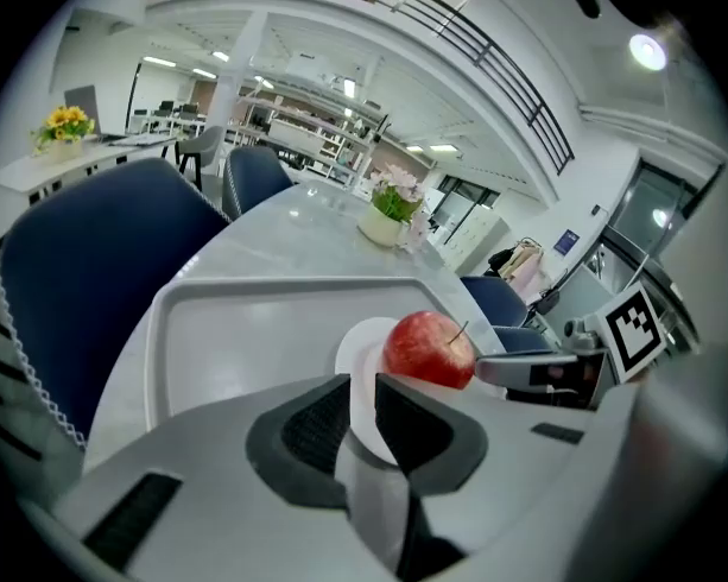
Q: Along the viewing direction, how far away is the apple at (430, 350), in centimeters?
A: The camera is 11.8 cm from the apple at (430, 350).
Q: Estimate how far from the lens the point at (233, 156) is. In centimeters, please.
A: 32.0 cm.
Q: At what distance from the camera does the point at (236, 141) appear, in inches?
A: Approximately 82.8 in.
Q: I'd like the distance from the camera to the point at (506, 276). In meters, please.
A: Roughly 2.500 m from the viewpoint.
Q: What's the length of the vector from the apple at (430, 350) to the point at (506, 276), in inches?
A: About 130.8 in apart.
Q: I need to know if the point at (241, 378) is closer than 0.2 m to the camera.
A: Yes
